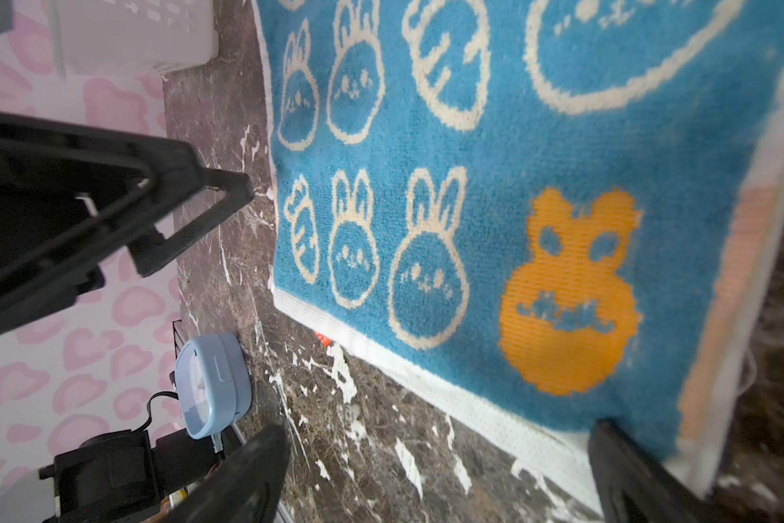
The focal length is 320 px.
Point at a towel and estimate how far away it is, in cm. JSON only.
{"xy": [537, 141], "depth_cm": 10.0}
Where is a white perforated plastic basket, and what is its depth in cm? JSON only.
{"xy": [129, 25], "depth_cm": 25.5}
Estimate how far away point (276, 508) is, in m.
0.09
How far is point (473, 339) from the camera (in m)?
0.12
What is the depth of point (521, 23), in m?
0.10
